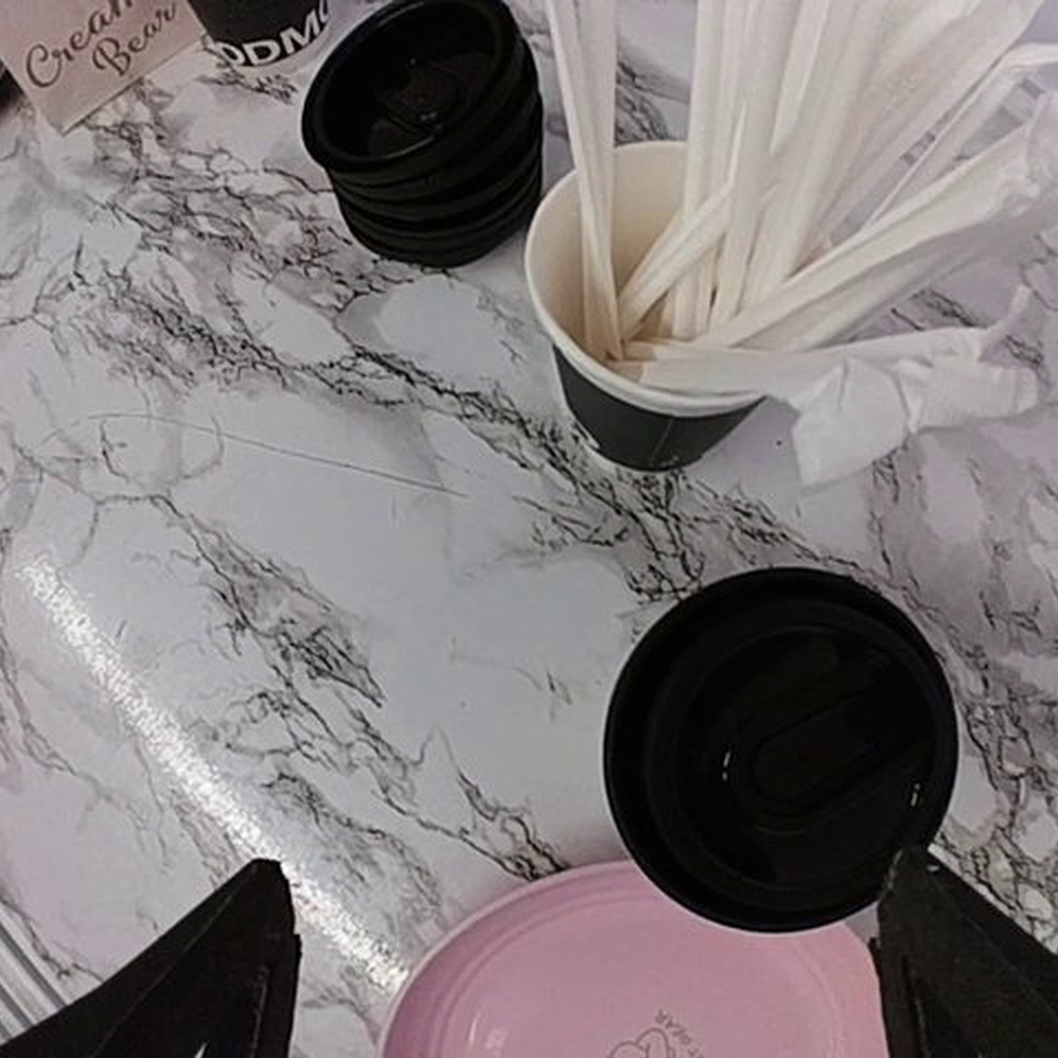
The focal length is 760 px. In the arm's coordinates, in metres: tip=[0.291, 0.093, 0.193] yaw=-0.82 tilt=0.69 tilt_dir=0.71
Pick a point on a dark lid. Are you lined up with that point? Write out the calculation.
Dark lid: at (783, 732)
Going straight down, the gripper lands at: (568, 779)
Offset right in the picture ≈ 0.047 m
Offset up in the picture ≈ 0.020 m
Picture right, in the arm's axes = (cos(yaw), sin(yaw)) = (cos(-0.82), sin(-0.82)) = (0.682, -0.731)
Picture up, in the arm's axes = (-sin(yaw), cos(yaw)) = (0.731, 0.682)
Move = offset right × picture right + offset up × picture up = 0.047 × (0.682, -0.731) + 0.020 × (0.731, 0.682) = (0.047, -0.021) m
Goal = tip + move = (0.291, 0.093) + (0.047, -0.021) = (0.338, 0.072) m
Distance to move = √(0.047² + (-0.021)²) = 0.051 m
Lined up (within 0.02 m)? 0.051 ≥ 0.02, so no
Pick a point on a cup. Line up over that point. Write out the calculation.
Cup: at (651, 435)
Going straight down, the gripper lands at: (568, 779)
Offset right in the picture ≈ 0.027 m
Offset up in the picture ≈ 0.111 m
Picture right, in the arm's axes = (cos(yaw), sin(yaw)) = (cos(-0.82), sin(-0.82)) = (0.682, -0.731)
Picture up, in the arm's axes = (-sin(yaw), cos(yaw)) = (0.731, 0.682)
Move = offset right × picture right + offset up × picture up = 0.027 × (0.682, -0.731) + 0.111 × (0.731, 0.682) = (0.100, 0.056) m
Goal = tip + move = (0.291, 0.093) + (0.100, 0.056) = (0.391, 0.149) m
Distance to move = √(0.100² + 0.056²) = 0.115 m
Lined up already (within 0.02 m)? 0.115 ≥ 0.02, so no
